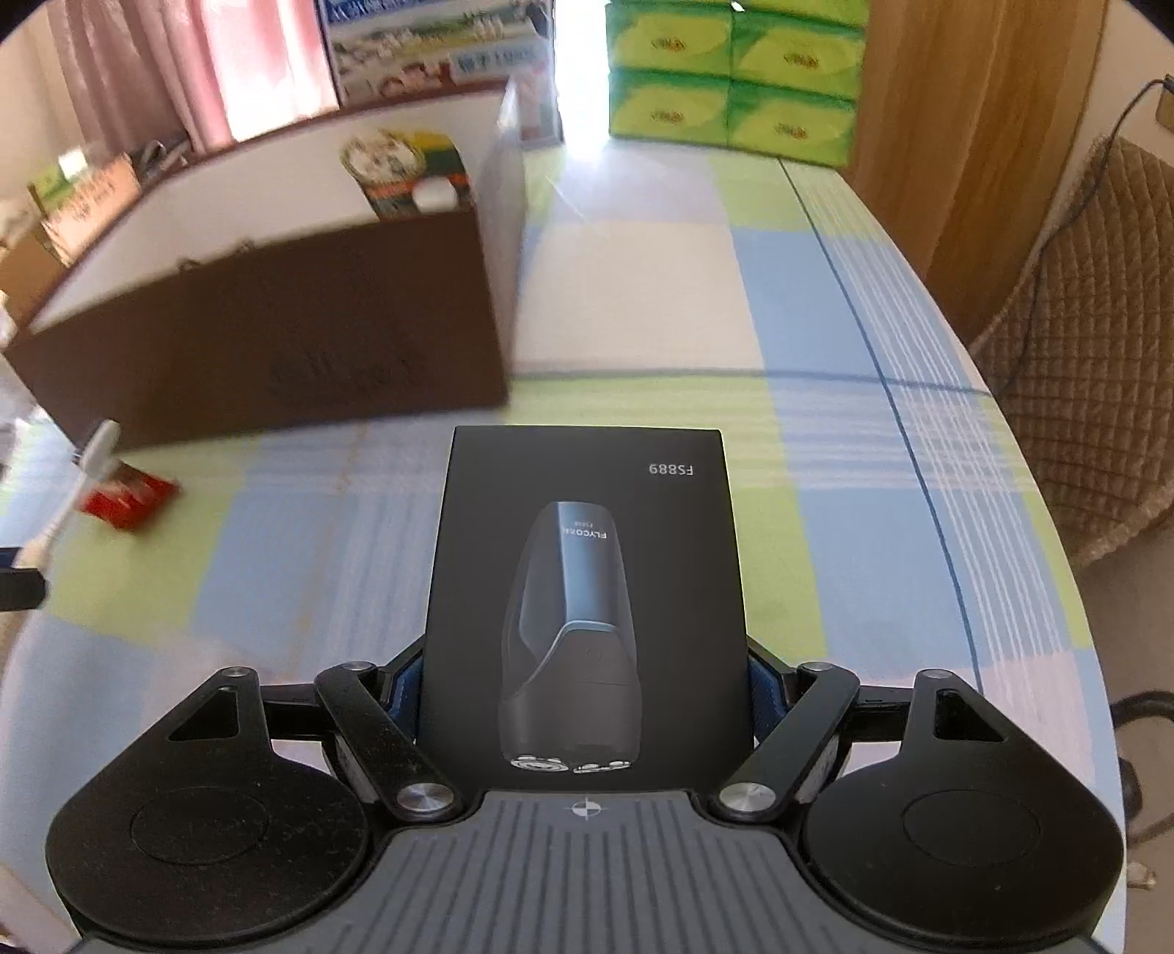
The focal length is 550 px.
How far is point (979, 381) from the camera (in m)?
0.288
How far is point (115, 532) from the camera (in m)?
0.247
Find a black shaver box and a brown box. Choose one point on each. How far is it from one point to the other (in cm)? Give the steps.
Black shaver box: pixel (585, 634), depth ≈ 11.2 cm
Brown box: pixel (250, 296), depth ≈ 20.2 cm
Difference in the image plane ≈ 19.5 cm
Depth difference = 20.2 − 11.2 = 9.0 cm
Total distance = √(difference in the image plane² + depth difference²) = √(19.5² + 9.0²) = 21.5 cm
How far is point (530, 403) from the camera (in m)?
0.285
